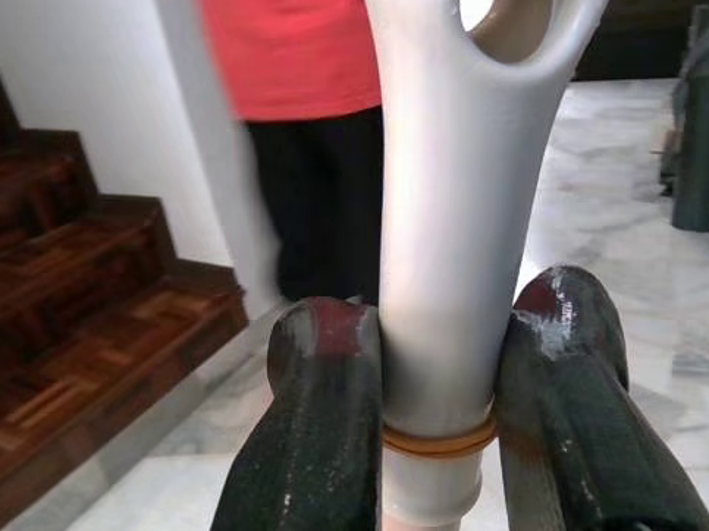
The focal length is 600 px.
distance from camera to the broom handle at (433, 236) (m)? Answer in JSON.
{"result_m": 0.079}
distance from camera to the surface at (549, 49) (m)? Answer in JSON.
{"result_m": 0.069}
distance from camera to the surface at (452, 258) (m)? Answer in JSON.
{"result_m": 0.080}
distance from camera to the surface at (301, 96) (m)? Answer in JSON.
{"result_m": 0.883}
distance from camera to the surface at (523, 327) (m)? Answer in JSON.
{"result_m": 0.093}
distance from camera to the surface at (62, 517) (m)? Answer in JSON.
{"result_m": 1.138}
